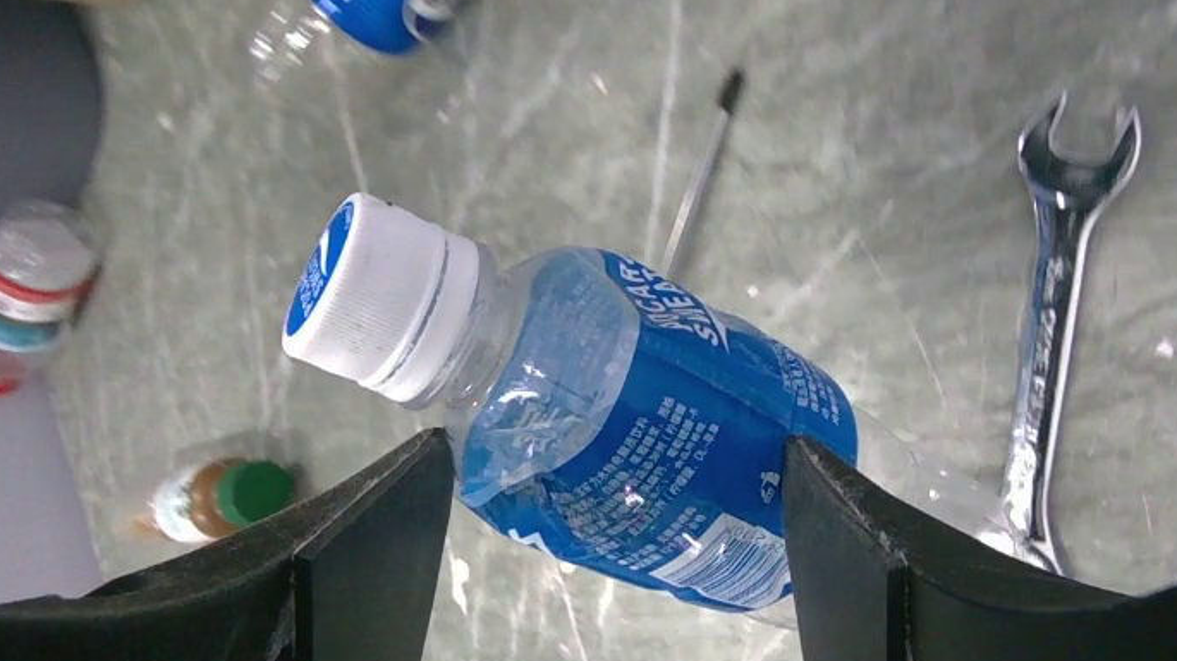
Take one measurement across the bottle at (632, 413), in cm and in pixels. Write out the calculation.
Actual span ≈ 5.7 cm
Edge pixels: (555, 553), (697, 299)
Span in the image = √((697 - 555)² + (553 - 299)²) = 291 px
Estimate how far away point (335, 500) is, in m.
0.102
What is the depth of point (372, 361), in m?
0.120
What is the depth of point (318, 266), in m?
0.120
